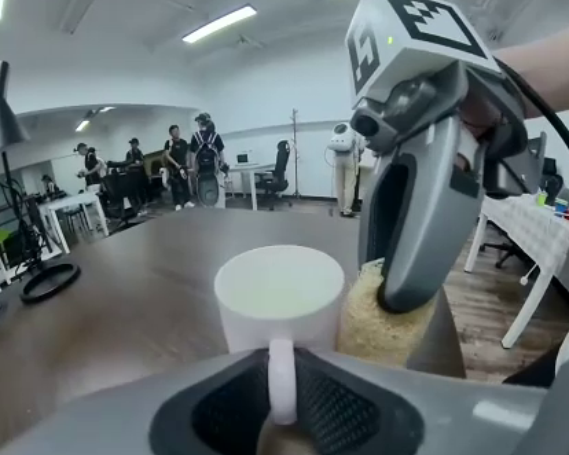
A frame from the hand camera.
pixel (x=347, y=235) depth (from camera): 42.7 centimetres
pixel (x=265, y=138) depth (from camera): 384.6 centimetres
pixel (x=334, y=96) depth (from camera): 321.9 centimetres
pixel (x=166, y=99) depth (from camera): 326.9 centimetres
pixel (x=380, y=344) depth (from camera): 9.4 centimetres
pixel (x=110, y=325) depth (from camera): 19.0 centimetres
